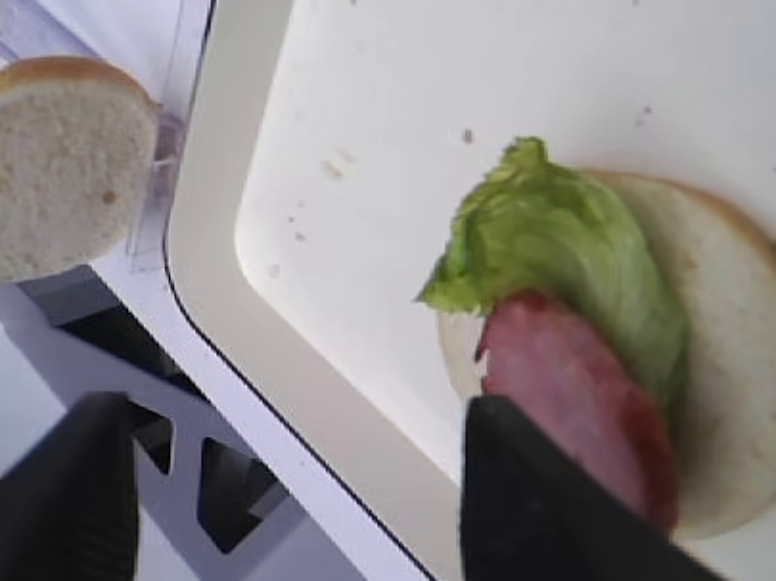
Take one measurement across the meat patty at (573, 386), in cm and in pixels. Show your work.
Actual span ≈ 5.1 cm
Edge pixels: (489, 318), (674, 468)
Apparent span = sqrt((674 - 489)^2 + (468 - 318)^2) = 238 px
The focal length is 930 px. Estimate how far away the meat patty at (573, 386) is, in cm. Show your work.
Depth = focal length * actual span / apparent span = 930 * 5.1 / 238 = 19.9 cm
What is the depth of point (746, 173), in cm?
19.8
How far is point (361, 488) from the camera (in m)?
0.281
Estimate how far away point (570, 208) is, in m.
0.192
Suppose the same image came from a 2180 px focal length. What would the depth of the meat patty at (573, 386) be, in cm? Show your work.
Depth = focal length * actual span / apparent span = 2180 * 5.1 / 238 = 46.7 cm
